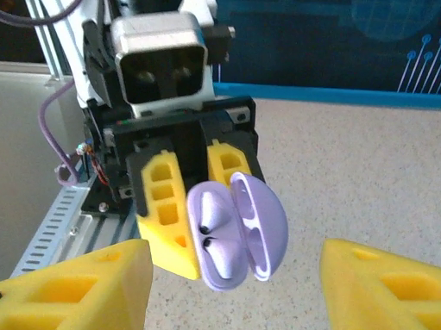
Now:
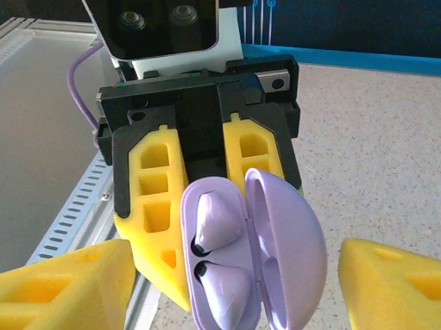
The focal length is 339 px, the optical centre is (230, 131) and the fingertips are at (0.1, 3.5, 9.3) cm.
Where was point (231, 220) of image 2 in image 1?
[224, 208]
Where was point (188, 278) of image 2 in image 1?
[198, 251]
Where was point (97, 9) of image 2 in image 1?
[126, 72]
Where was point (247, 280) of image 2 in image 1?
[238, 247]
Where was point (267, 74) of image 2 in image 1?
[233, 110]
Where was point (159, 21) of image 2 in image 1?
[164, 78]
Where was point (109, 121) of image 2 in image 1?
[118, 150]
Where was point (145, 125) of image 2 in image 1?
[149, 150]
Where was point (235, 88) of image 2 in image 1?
[213, 121]
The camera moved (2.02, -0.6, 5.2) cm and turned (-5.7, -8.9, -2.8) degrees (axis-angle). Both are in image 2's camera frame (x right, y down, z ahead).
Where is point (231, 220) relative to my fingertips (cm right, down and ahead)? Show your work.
Match in image 1: (224, 208)
Lens distortion: small
With the camera's turn undone = (224, 208) rotated by (5.7, 8.9, 2.8) degrees = (274, 175)
Disparity in y = 175 - 220 = -45 px
Pixels from centre = 175 - 131 = 44 px
Depth = (focal length * move down - pixels from centre * move ahead) / disparity = (339 * (-0.6) - 44 * 5.2) / (-45) = (-203.4 - 228.8) / (-45) = -432.2 / (-45) = 9.6 cm
Right of the camera = (x - centre x) * depth / focal length = (231 - 230) * 9.6 / 339 = 0.0 cm
Down from the camera = (y - centre y) * depth / focal length = (220 - 131) * 9.6 / 339 = 2.5 cm
Offset = (right, down, depth) - fingertips = (0.0, 2.5, 9.6) - (0.1, 3.5, 9.3) = (-0.1, -1.0, 0.3) cm
Between the fingers? maybe
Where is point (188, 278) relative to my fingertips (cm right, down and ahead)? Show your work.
Match in image 1: (198, 251)
Lens distortion: small
With the camera's turn undone = (198, 251) rotated by (5.7, 8.9, 2.8) degrees = (246, 213)
Disparity in y = 213 - 278 = -65 px
Pixels from centre = 213 - 131 = 82 px
Depth = (focal length * move down - pixels from centre * move ahead) / disparity = (339 * (-0.6) - 82 * 5.2) / (-65) = (-203.4 - 426.4) / (-65) = -629.8 / (-65) = 9.7 cm
Right of the camera = (x - centre x) * depth / focal length = (188 - 230) * 9.7 / 339 = -1.2 cm
Down from the camera = (y - centre y) * depth / focal length = (278 - 131) * 9.7 / 339 = 4.2 cm
Offset = (right, down, depth) - fingertips = (-1.2, 4.2, 9.7) - (0.1, 3.5, 9.3) = (-1.3, 0.7, 0.4) cm
Between the fingers? yes
